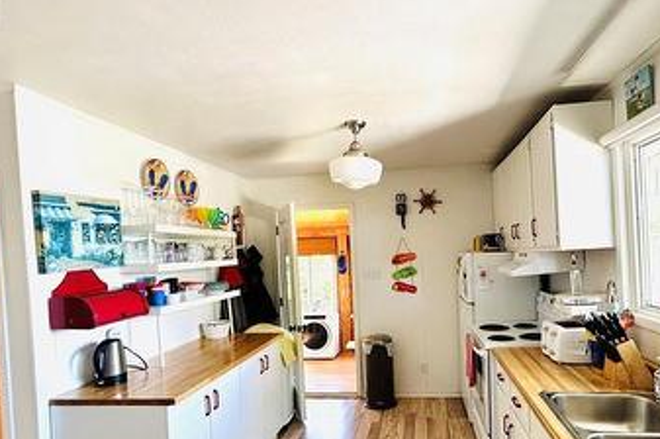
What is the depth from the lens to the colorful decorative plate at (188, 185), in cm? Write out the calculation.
Edges: (186, 169), (186, 204)
True size across the view ≈ 27.8 cm
Apparent size = 204 - 169 = 35 px
Focal length ≈ 450 px
Depth = focal length × true size / apparent size = 450 × 27.8 / 35 = 357.4 cm
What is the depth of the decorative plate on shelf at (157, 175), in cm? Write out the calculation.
Edges: (155, 157), (155, 197)
True size across the view ≈ 27.0 cm
Apparent size = 197 - 157 = 40 px
Depth = focal length × true size / apparent size = 450 × 27.0 / 40 = 303.8 cm
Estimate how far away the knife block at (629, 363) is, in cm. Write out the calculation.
Edges: (628, 339), (628, 391)
True size across the view ≈ 23.1 cm
Apparent size = 391 - 339 = 52 px
Depth = focal length × true size / apparent size = 450 × 23.1 / 52 = 199.9 cm
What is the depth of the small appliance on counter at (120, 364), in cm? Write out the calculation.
Edges: (92, 362), (148, 363)
True size across the view ≈ 29.5 cm
Apparent size = √((148 - 92)² + (363 - 362)²) = 56 px
Depth = focal length × true size / apparent size = 450 × 29.5 / 56 = 237.1 cm
